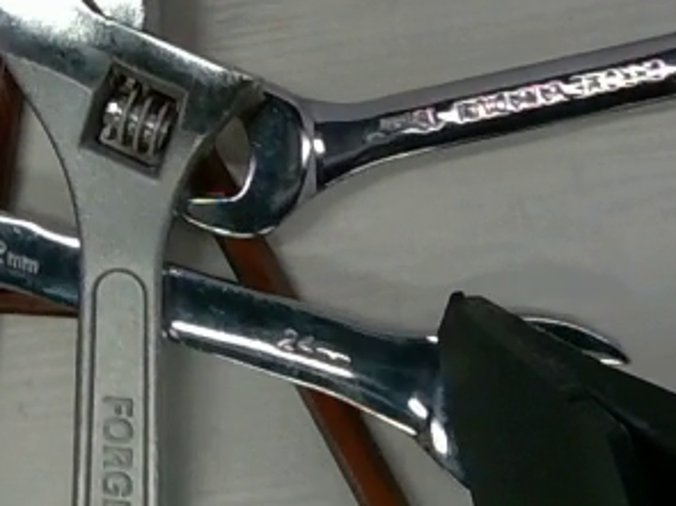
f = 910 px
In this picture, how far from the camera is point column 28, row 24?
A. 30.5 cm
B. 19.5 cm
Answer:
B
What depth would a depth sensor at the camera report for point column 143, row 239?
A. 13.8 cm
B. 21.0 cm
C. 5.9 cm
D. 9.0 cm
Answer:
B
Quick sanity check: point column 672, row 195 more than 51 cm out from the camera?
A. No
B. Yes
Answer:
A
Tell me the distance between point column 28, row 24 and point column 134, row 353.
A. 8.2 cm
B. 13.2 cm
Answer:
A
Depth reading at point column 482, row 330?
A. 13.2 cm
B. 27.5 cm
C. 57.3 cm
D. 119.3 cm
Answer:
A
Could you check if point column 273, row 358 is closer to the camera than 30 cm?
A. No
B. Yes
Answer:
B
